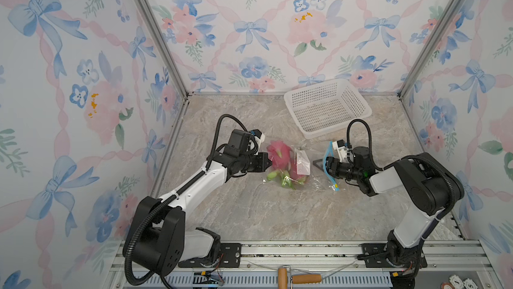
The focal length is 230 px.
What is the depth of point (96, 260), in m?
0.67
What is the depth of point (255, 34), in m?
1.00
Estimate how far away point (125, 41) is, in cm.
80.7
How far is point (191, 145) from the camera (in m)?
1.03
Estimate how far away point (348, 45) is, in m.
1.04
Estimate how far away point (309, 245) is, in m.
0.79
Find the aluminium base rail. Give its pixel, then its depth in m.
(336, 264), 0.743 m
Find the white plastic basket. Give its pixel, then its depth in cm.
(323, 109), 115.6 cm
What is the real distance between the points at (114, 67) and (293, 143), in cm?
72.0
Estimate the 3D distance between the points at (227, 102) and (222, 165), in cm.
62.7
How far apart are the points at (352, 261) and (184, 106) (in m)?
1.02
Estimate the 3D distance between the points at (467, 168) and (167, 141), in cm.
125.2
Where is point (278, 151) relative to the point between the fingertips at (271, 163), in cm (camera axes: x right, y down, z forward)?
2.7, -3.9, 2.2
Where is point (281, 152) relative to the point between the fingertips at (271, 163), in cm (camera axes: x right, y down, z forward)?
3.6, -3.7, 3.0
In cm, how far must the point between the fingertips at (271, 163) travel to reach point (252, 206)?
18.0
